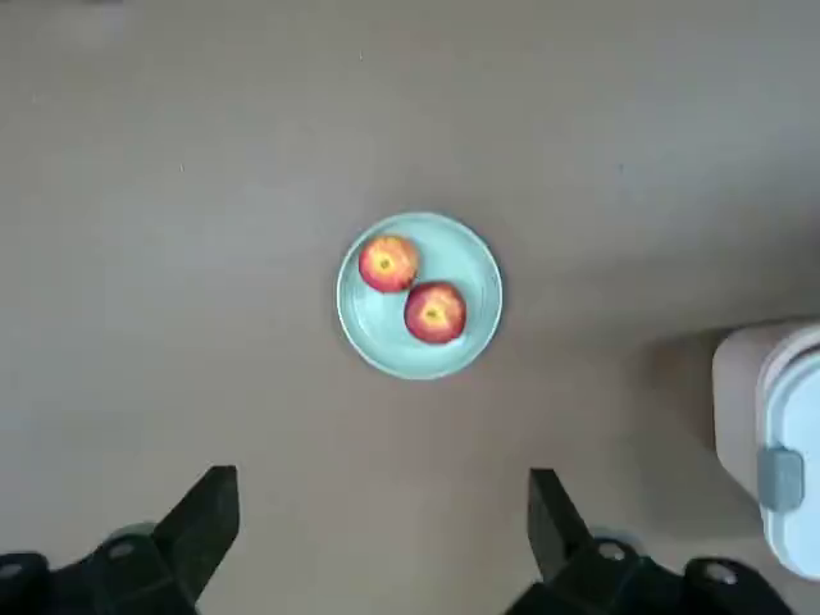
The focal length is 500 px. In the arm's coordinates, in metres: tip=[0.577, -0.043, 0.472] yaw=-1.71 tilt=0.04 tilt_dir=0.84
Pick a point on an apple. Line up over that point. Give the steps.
Apple: at (433, 308)
Where the gripper would land: (422, 321)
Error right in the image ~ 0.013 m
Error up in the image ~ 0.015 m
Image right, in the arm's axes = (cos(yaw), sin(yaw)) = (cos(-1.71), sin(-1.71)) = (-0.139, -0.990)
Image up, in the arm's axes = (-sin(yaw), cos(yaw)) = (0.990, -0.139)
Move = error right * image right + error up * image up = 0.013 * (-0.139, -0.990) + 0.015 * (0.990, -0.139) = (0.013, -0.015) m
New position = tip + move = (0.577, -0.043) + (0.013, -0.015) = (0.590, -0.058) m
Length of the move = sqrt(0.013**2 + (-0.015)**2) = 0.01985 m
Lined up to begin with (within 0.02 m)? 0.01985 < 0.02, so yes
